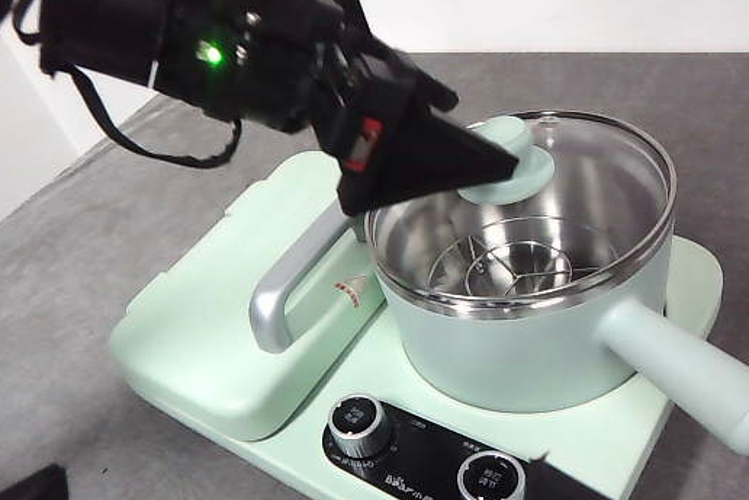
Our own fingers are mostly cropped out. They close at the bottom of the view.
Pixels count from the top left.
Q1. Is the lid located at x=553, y=234 further left than the gripper is? (yes/no)
A1. No.

Q2. how far is the lid located at x=553, y=234 in front of gripper along the direction its pointing
(Unit: m)
A2. Roughly 0.275 metres.

Q3. From the tips of the fingers, how far is it to the small mint-green cylindrical steamer pot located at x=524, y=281? (Unit: m)
A3. Roughly 0.299 metres.

